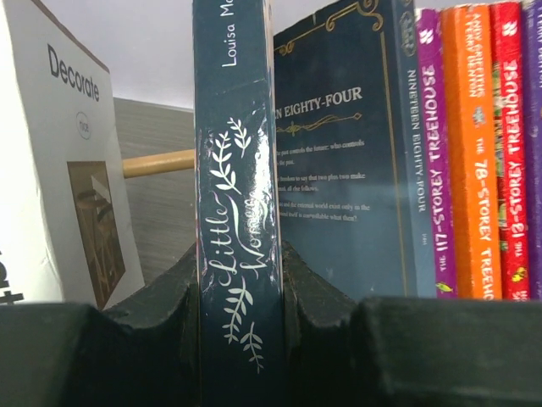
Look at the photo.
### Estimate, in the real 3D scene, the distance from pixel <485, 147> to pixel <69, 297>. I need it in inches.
It comes to 8.0 inches.

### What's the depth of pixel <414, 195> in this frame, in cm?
Depth: 17.4 centimeters.

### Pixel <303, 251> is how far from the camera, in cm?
Pixel <303, 251> sits about 23.1 centimeters away.

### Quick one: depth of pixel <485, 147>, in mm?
Approximately 190 millimeters.

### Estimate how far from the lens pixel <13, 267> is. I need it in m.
Somewhere near 0.112 meters.

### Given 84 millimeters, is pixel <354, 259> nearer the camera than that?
No.

